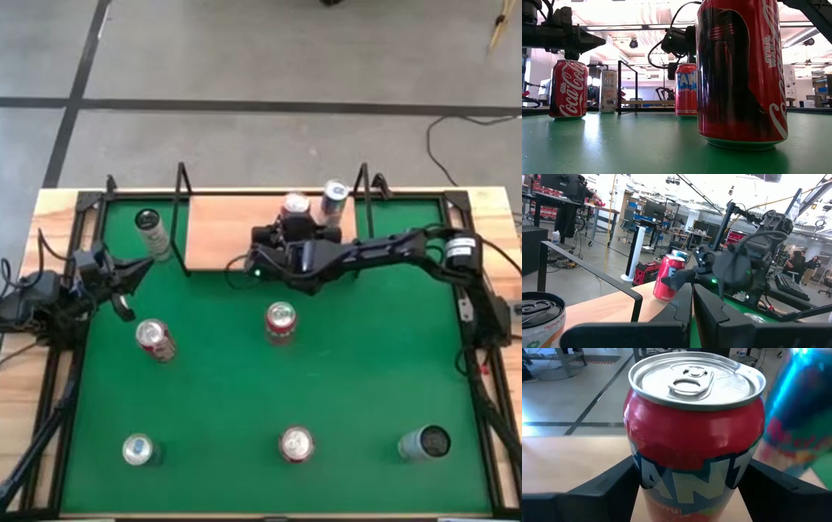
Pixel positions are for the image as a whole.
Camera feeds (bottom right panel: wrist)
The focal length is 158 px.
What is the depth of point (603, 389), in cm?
215.6
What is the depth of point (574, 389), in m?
2.16
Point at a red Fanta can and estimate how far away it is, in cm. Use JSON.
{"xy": [696, 425], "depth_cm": 5.7}
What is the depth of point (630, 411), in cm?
6.6
